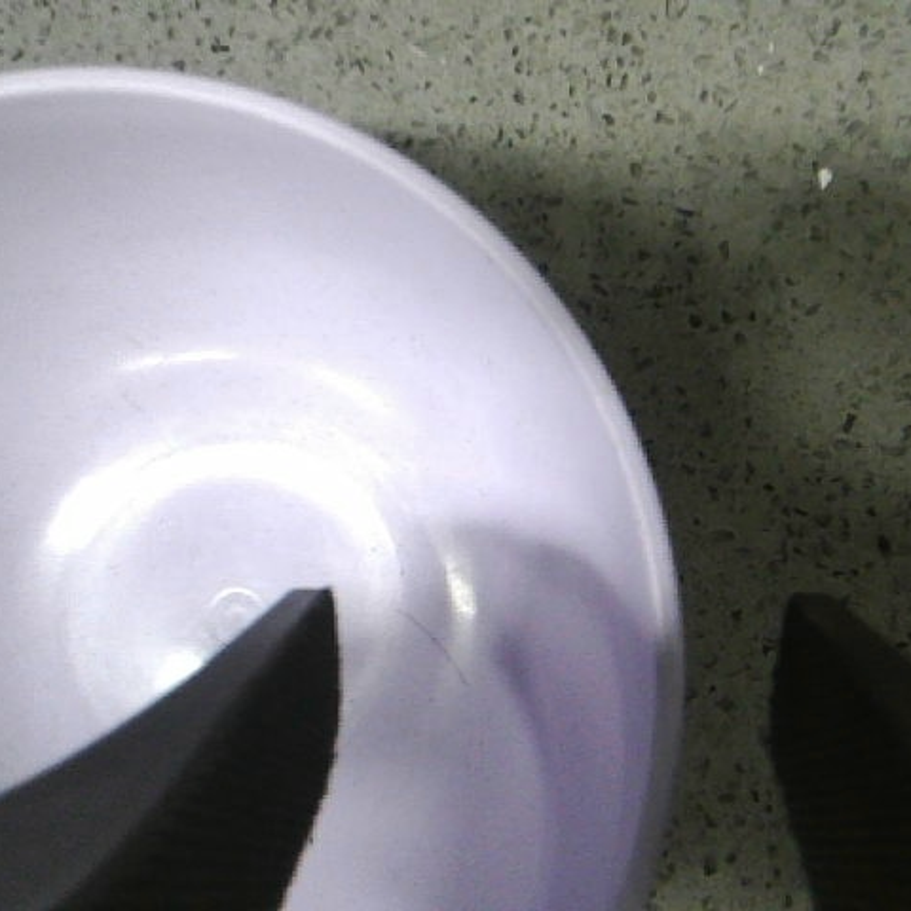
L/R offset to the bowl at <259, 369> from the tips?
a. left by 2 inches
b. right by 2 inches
a

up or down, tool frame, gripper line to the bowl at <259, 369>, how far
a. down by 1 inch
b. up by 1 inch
b

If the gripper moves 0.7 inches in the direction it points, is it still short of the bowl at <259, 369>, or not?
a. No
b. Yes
b

